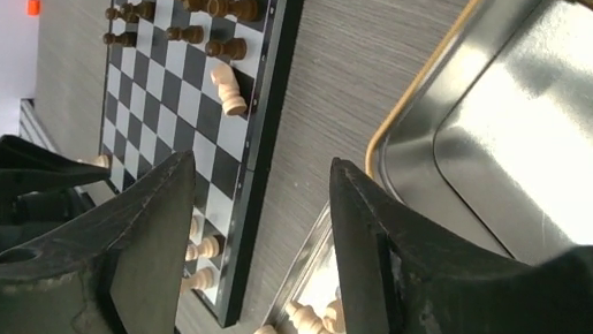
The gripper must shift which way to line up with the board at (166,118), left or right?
left
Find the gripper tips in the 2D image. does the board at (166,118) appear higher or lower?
higher
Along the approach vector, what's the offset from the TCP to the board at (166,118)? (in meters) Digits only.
0.196
